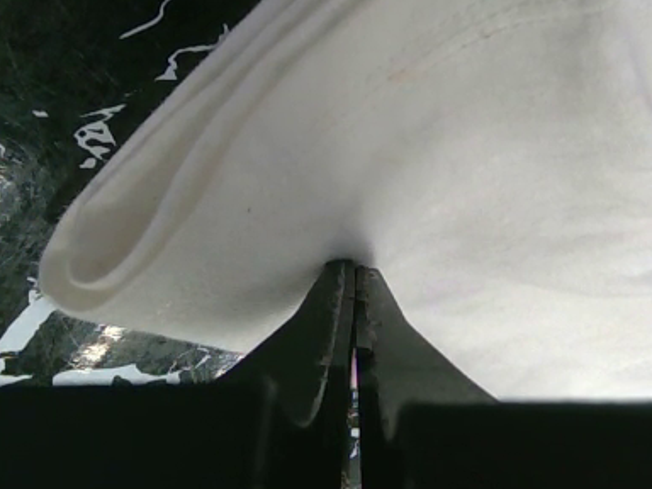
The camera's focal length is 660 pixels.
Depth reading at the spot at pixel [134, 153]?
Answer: 107 millimetres
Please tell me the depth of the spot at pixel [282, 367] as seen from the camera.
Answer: 88 millimetres
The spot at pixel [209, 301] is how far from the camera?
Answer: 138 millimetres
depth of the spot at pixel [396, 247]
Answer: 145 millimetres
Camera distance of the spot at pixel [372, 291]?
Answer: 123 millimetres
